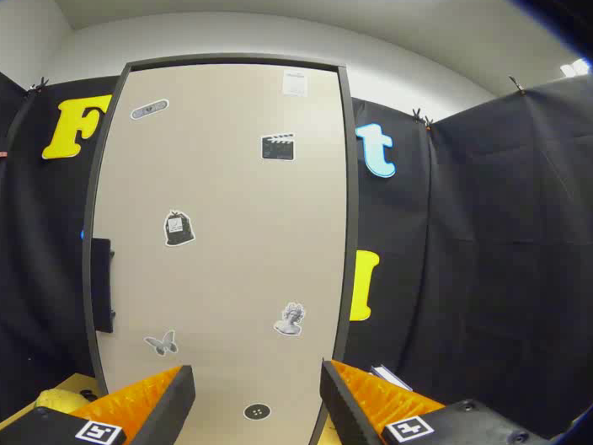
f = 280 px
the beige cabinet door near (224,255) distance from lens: 36.6 cm
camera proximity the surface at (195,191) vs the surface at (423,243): The surface at (195,191)
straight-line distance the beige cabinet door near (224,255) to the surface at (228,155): 16.6 cm
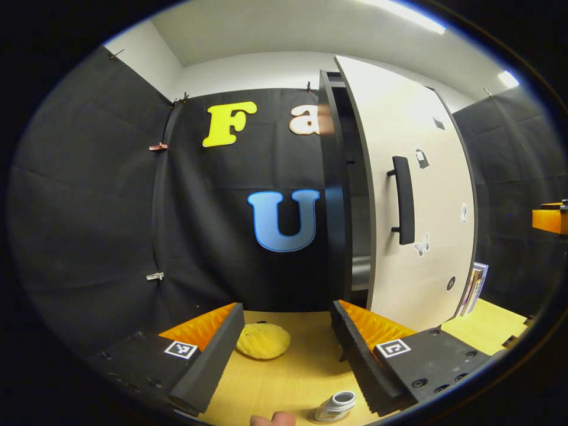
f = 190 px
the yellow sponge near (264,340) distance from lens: 44.9 cm
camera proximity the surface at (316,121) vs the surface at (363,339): The surface at (363,339)
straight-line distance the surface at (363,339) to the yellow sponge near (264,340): 52.7 cm
